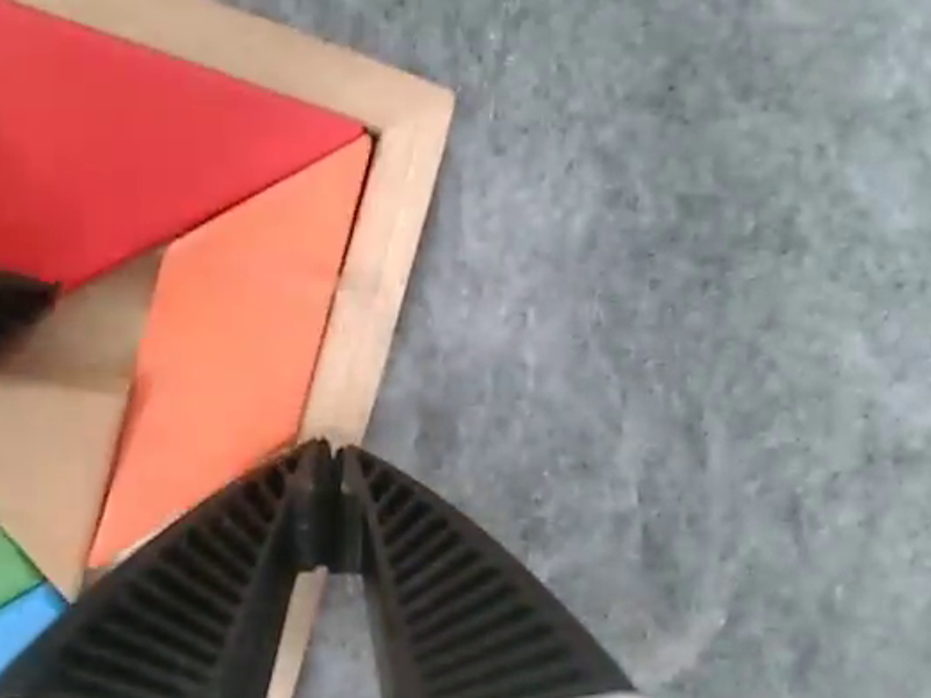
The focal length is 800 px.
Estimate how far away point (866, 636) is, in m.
0.150
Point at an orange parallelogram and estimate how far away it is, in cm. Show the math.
Location: (235, 340)
Endpoints: (144, 329), (313, 374)
Span in the image = √((313 − 144)² + (374 − 329)²) = 175 px
Actual span ≈ 2.7 cm
Distance = focal length × actual span ÷ span in the image = 800 × 2.7 ÷ 175 = 12.3 cm
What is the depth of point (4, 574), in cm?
11.8
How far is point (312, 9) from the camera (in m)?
0.129
